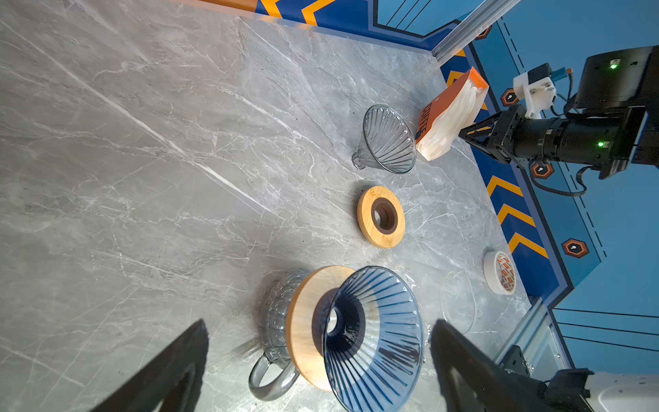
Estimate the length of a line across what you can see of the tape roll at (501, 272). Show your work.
True size ≈ 9.6 cm
Edge pixels: (499, 251), (499, 294)
Size in pixels = 294 − 251 = 43 px
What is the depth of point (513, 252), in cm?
68.4
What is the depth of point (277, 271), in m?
0.31
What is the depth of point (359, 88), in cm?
48.3
